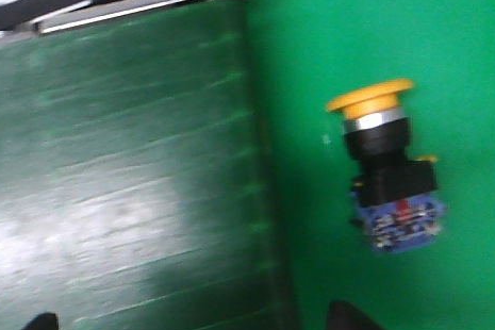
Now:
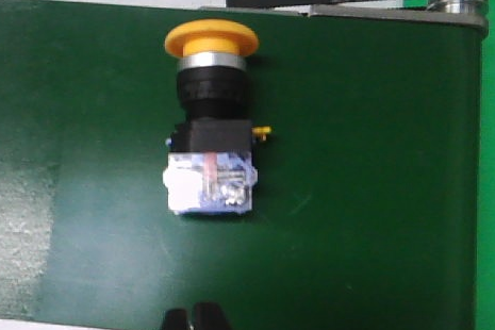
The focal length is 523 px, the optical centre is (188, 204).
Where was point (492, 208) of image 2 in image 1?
[339, 162]
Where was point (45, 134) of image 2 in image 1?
out of view
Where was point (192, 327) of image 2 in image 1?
on the gripper
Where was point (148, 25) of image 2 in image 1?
out of view
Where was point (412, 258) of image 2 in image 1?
[226, 277]
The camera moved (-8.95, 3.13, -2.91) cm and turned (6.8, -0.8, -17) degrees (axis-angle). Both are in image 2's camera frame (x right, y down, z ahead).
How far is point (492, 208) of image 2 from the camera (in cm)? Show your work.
Match in image 1: (339, 162)
Lens distortion: small
Without the rotation = (339, 162) rotated by (-6.8, 0.8, 17) degrees = (344, 271)
Disparity in x = 344 - 492 = -148 px
Pixels from centre = 344 - 188 = 156 px
Depth = (focal length · move right - pixels from centre · move ahead) / disparity = (523 · (-8.95) - 156 · (-2.91)) / (-148) = (-4680.85 - (-453.96)) / (-148) = -4226.89 / (-148) = 28.6 cm
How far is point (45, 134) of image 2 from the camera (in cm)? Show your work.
Match in image 1: out of view, so can't triangulate
Depth by eye ≈ 23.7 cm
